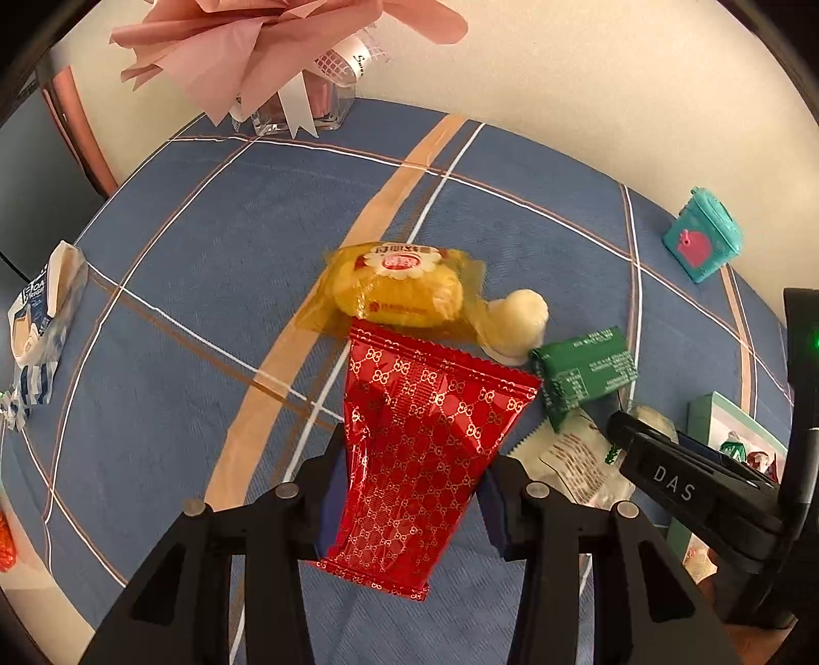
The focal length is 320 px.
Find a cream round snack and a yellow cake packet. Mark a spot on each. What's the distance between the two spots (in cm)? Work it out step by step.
Cream round snack: pixel (517, 323), depth ≈ 17.0 cm
Yellow cake packet: pixel (405, 287), depth ≈ 16.2 cm
Difference across the image ≈ 6.6 cm
Depth difference = 17.0 - 16.2 = 0.8 cm
Straight-line distance = √(difference across the image² + depth difference²) = √(6.6² + 0.8²) = 6.6 cm
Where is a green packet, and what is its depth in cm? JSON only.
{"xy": [584, 374], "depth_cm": 16.7}
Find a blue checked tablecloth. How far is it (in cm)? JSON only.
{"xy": [205, 287], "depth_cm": 19.9}
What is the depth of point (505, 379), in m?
0.091
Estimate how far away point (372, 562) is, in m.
0.100
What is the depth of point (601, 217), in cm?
25.5
